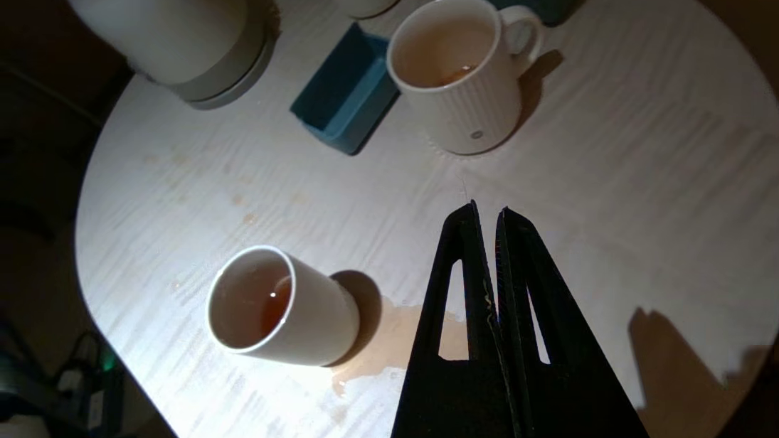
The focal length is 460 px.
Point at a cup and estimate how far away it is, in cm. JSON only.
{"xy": [453, 67], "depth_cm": 41.5}
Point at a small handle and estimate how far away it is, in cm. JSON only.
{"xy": [516, 15], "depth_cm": 35.5}
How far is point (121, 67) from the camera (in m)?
2.32
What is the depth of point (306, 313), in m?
0.30
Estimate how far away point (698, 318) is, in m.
0.31
